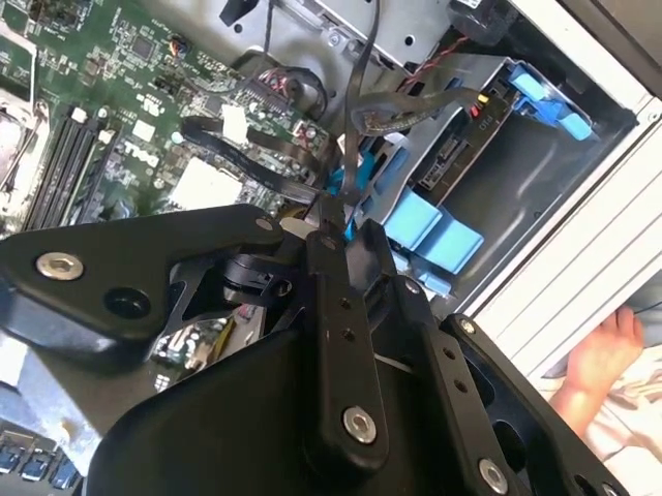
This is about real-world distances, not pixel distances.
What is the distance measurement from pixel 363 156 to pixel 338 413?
0.21 metres

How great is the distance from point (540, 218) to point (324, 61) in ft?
0.63

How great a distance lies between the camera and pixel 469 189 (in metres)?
0.28

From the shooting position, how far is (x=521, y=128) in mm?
263

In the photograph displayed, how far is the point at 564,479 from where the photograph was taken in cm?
7.6

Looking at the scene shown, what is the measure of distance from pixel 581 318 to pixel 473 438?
47.8 cm

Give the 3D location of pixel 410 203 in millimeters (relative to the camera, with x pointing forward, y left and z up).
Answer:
(206, -40, 22)

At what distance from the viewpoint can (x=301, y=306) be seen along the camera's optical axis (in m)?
0.10

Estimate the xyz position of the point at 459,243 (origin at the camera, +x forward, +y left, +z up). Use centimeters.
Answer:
(21.8, -6.9, 0.2)

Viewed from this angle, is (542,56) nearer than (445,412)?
No

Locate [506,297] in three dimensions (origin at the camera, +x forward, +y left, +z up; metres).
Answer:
(0.438, -0.189, -0.053)

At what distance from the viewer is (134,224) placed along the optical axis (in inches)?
3.33

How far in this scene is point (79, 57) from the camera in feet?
0.92

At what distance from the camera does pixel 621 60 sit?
0.17 meters

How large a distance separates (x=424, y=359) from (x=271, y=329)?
0.04 meters

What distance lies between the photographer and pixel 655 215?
0.41m

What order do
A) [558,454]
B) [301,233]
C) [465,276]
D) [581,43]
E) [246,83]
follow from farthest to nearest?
[246,83]
[465,276]
[581,43]
[301,233]
[558,454]

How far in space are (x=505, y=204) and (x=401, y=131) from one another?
0.08m

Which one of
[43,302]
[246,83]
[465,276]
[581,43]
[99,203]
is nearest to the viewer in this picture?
[43,302]

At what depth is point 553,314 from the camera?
457mm

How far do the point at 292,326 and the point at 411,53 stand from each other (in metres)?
0.19

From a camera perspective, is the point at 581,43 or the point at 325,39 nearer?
the point at 581,43

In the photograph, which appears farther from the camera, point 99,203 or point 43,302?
point 99,203
